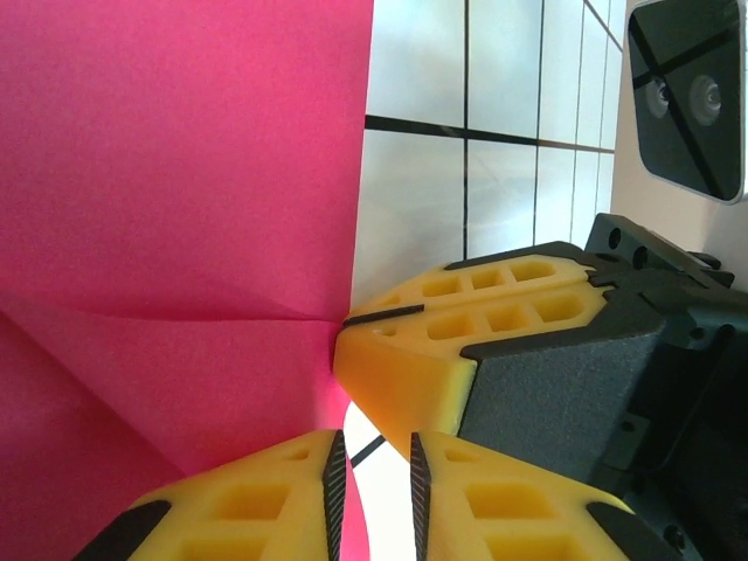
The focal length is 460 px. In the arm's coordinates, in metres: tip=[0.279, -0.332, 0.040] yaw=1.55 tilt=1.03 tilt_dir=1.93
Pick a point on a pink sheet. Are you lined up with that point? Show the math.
Pink sheet: pixel (180, 134)
Spot straight below the gripper: (279, 419)
Error right in the picture: about -0.021 m
Error up in the picture: about 0.063 m
Picture right, in the arm's axes = (cos(yaw), sin(yaw)) = (cos(1.55), sin(1.55)) = (0.021, 1.000)
Picture up, in the arm's axes = (-sin(yaw), cos(yaw)) = (-1.000, 0.021)
Move = error right * picture right + error up * picture up = -0.021 * (0.021, 1.000) + 0.063 * (-1.000, 0.021) = (-0.063, -0.020) m
Target = tip + move = (0.279, -0.332) + (-0.063, -0.020) = (0.216, -0.352) m
Distance to move = sqrt((-0.063)^2 + (-0.020)^2) = 0.066 m
Lined up (within 0.02 m)? 0.066 >= 0.02, so no
